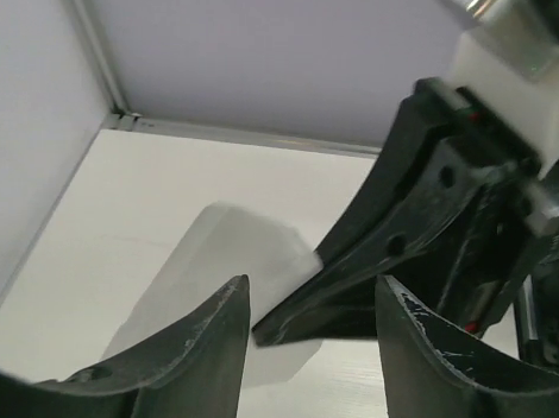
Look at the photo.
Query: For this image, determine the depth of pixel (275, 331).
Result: 0.199 m
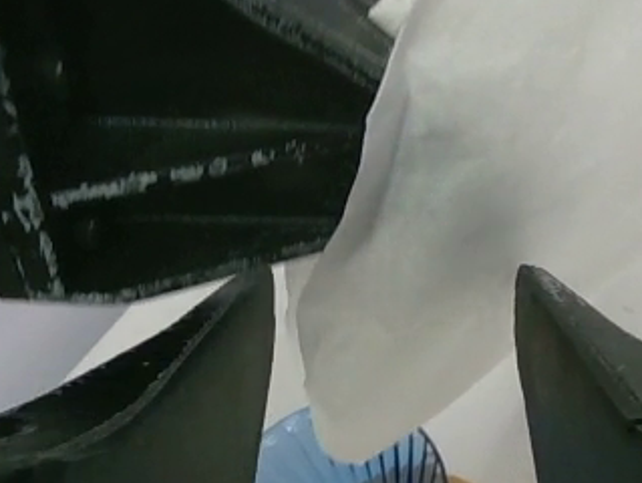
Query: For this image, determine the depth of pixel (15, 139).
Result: 0.101 m
